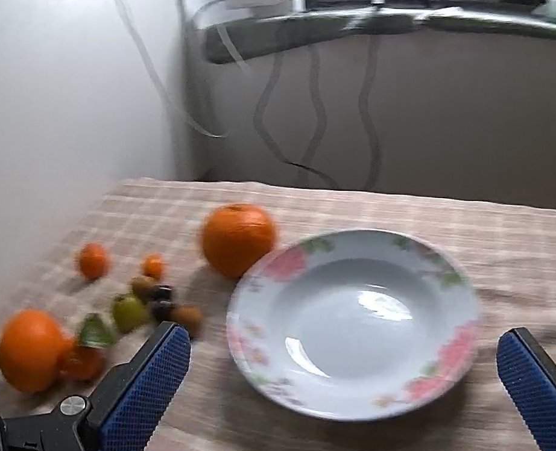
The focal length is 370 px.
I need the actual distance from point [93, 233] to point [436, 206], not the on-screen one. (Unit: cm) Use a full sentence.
The actual distance between point [93, 233] and point [436, 206] is close to 44 cm.
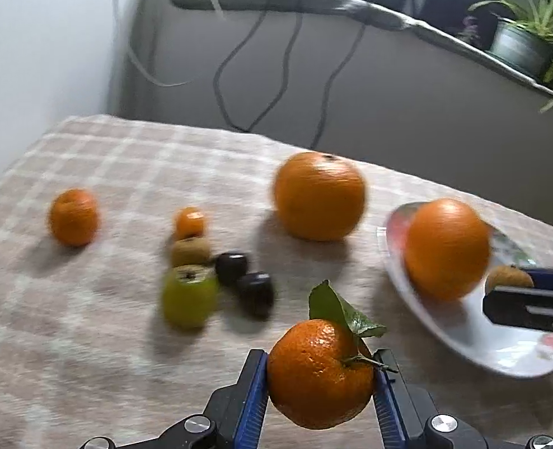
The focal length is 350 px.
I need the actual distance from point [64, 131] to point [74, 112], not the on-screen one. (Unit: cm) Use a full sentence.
The actual distance between point [64, 131] and point [74, 112] is close to 11 cm.
